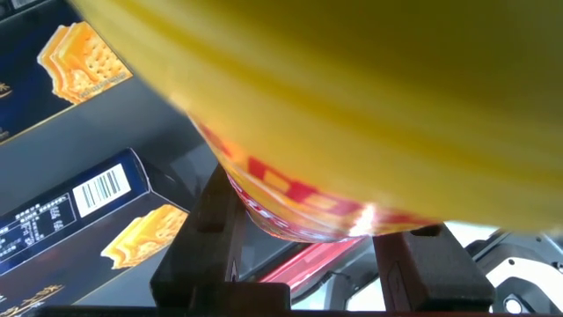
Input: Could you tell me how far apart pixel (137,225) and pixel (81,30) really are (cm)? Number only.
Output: 18.5
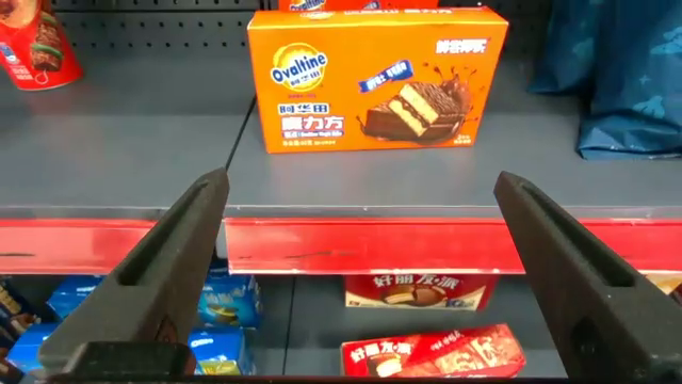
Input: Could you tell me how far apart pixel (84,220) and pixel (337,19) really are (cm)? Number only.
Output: 24.4
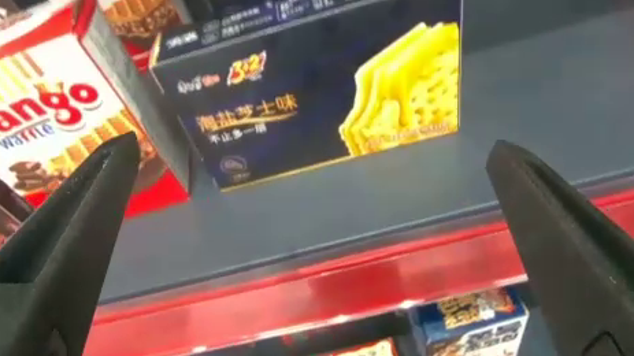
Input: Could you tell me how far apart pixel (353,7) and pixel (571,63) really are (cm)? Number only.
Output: 17.5
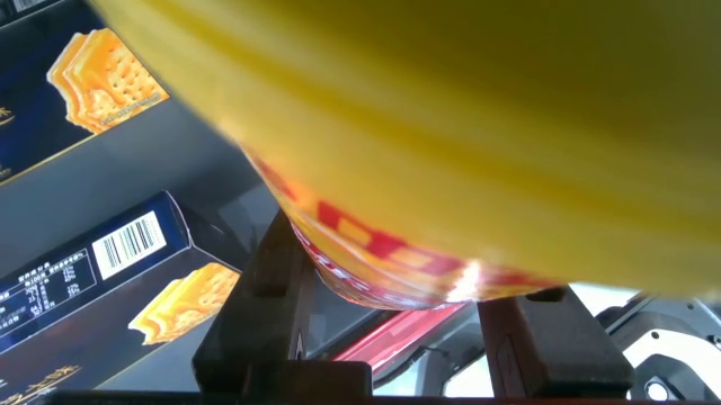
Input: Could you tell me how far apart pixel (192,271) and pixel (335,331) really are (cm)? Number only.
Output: 10.5
